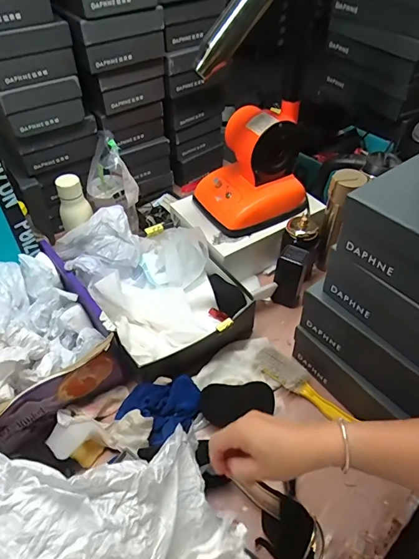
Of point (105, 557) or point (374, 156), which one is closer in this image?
point (105, 557)

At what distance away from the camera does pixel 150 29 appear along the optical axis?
818 millimetres

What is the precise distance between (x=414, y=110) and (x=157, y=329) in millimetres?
901

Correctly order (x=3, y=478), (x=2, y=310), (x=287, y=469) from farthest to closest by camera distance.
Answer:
(x=2, y=310) → (x=287, y=469) → (x=3, y=478)

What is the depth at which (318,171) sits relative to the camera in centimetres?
103.5

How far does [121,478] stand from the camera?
14.72 inches

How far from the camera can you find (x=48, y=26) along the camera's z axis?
29.19 inches

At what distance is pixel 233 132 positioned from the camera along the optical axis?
84.4 centimetres

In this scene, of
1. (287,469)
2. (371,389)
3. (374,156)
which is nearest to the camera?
(287,469)

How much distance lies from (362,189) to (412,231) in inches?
3.47

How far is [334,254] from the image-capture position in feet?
1.94

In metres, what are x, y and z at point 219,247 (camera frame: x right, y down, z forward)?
(0.022, -0.067, 0.846)

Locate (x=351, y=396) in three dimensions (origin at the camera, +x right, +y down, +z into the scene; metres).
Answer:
(0.240, 0.197, 0.679)

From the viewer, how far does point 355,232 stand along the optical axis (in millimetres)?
529

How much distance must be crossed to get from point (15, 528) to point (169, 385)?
418 mm

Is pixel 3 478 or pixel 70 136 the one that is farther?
pixel 70 136

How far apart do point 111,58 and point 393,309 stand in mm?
709

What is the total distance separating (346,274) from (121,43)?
63.3cm

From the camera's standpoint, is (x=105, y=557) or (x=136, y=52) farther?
(x=136, y=52)

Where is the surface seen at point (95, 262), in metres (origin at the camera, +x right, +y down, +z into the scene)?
(-0.216, -0.033, 0.765)

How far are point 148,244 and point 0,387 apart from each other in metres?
0.42

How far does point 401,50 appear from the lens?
0.98 m

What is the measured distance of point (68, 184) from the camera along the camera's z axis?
80.4 centimetres
